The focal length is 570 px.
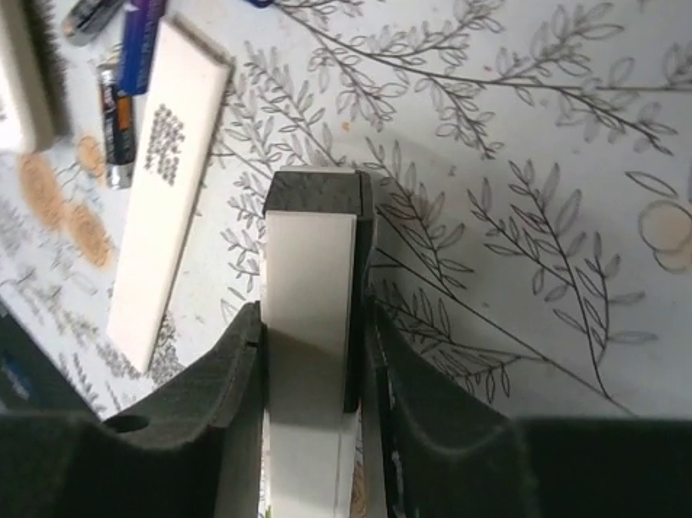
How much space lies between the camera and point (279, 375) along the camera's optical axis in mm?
131

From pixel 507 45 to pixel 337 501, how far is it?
0.386ft

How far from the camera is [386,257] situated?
14.6 cm

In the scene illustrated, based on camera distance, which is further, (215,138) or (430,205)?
(215,138)

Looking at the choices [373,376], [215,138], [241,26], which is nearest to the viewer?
[373,376]

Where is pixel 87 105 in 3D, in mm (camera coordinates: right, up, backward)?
(-97, 58, -207)

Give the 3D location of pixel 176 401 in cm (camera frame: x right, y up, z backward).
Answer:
(-2.5, -2.1, -8.2)

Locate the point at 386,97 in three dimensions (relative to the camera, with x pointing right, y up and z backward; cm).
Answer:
(0.9, 3.7, -13.0)

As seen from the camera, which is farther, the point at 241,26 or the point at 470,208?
the point at 241,26

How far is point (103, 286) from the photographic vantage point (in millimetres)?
249

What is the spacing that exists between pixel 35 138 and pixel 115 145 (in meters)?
0.041

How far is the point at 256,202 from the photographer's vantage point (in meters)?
0.168

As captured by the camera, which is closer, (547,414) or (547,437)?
(547,437)

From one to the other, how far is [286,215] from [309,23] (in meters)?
0.053

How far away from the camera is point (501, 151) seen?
118 mm

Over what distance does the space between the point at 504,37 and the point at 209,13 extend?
0.278 ft

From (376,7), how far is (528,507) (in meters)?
0.112

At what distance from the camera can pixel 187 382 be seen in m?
0.091

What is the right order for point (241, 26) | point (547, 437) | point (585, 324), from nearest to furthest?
point (547, 437)
point (585, 324)
point (241, 26)

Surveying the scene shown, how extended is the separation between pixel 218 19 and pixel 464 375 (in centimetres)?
11.5

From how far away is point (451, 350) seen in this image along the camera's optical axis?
0.143 metres

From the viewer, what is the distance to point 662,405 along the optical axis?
0.382 feet

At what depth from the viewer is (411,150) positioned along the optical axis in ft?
0.429
